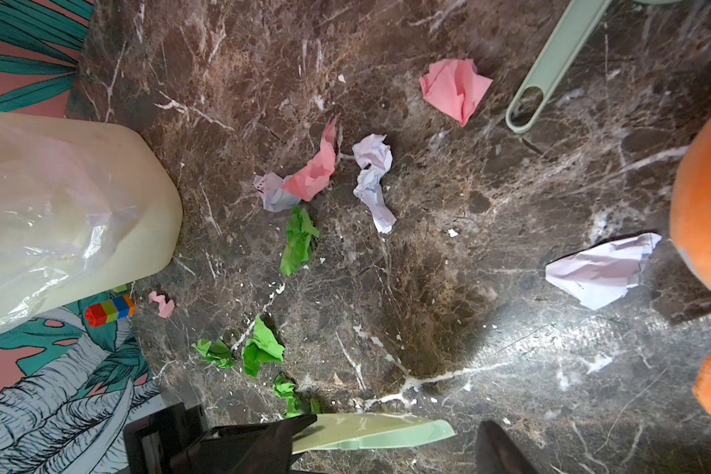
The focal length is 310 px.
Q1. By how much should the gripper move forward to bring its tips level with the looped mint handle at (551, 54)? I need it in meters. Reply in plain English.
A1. The looped mint handle at (551, 54) lies ahead of the gripper tips, along the gripper axis, by 0.158 m.

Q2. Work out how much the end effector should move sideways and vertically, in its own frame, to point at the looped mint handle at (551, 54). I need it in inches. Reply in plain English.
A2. The sideways and vertical offset from the gripper's axis to the looped mint handle at (551, 54) is 4.2 in right and 4.2 in up.

